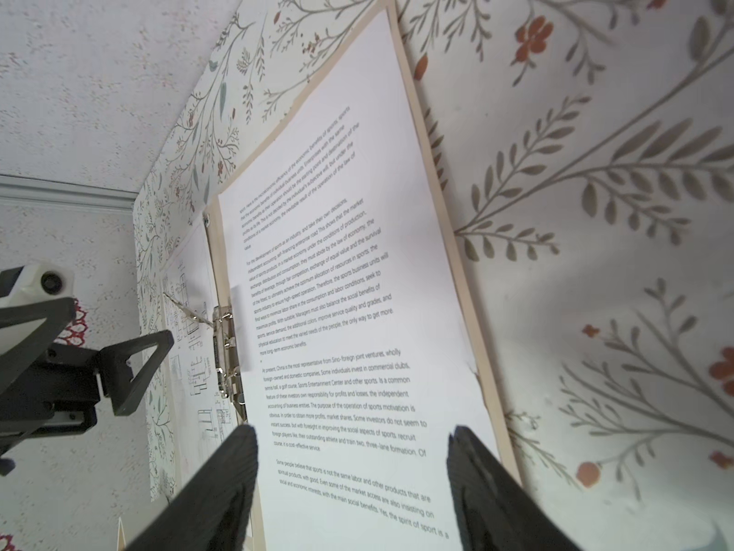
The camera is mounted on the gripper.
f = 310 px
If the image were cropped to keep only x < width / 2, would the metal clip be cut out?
no

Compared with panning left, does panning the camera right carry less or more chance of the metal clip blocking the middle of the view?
less

